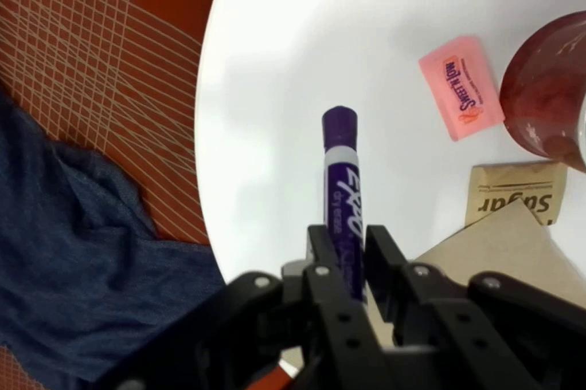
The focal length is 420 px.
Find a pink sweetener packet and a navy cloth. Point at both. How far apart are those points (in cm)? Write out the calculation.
Pink sweetener packet: at (464, 86), depth ≈ 27.6 cm
Navy cloth: at (25, 229), depth ≈ 59.2 cm
Difference across the image ≈ 48.3 cm
Depth difference = 59.2 - 27.6 = 31.6 cm
Straight-line distance = √(difference across the image² + depth difference²) = √(48.3² + 31.6²) = 57.7 cm
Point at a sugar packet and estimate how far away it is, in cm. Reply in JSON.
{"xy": [518, 177], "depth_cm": 29.5}
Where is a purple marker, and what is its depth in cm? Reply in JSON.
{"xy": [342, 183], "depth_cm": 18.4}
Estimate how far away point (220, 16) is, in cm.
27.9
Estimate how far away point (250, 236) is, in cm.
33.6
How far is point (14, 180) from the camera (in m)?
0.578
